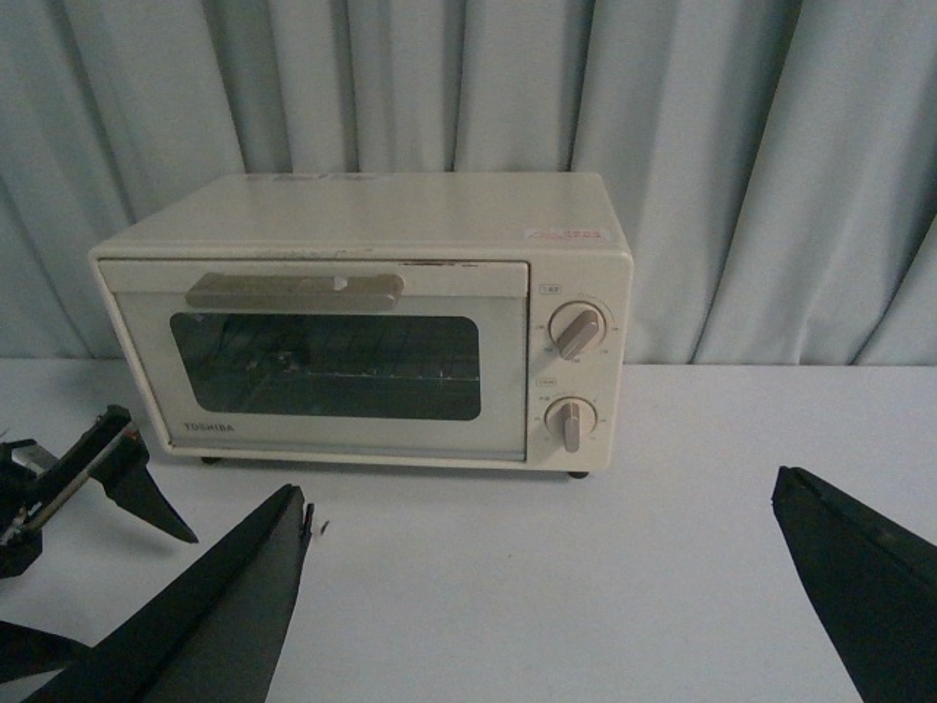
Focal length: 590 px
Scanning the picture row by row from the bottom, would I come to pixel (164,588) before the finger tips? Yes.
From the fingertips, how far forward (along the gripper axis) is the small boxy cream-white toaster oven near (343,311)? Roughly 25.1 centimeters.
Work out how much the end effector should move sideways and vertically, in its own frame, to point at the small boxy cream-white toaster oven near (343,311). Move the gripper 8.7 centimeters left and 8.6 centimeters down.
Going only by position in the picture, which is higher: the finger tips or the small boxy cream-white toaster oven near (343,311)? In the picture, the small boxy cream-white toaster oven near (343,311) appears higher than the finger tips.
